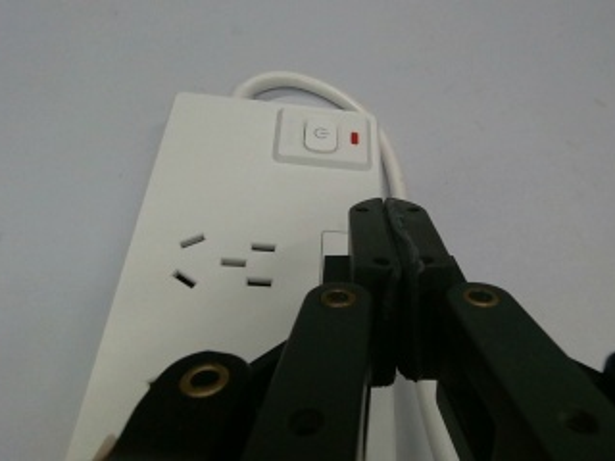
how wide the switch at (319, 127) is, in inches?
about 0.5 inches

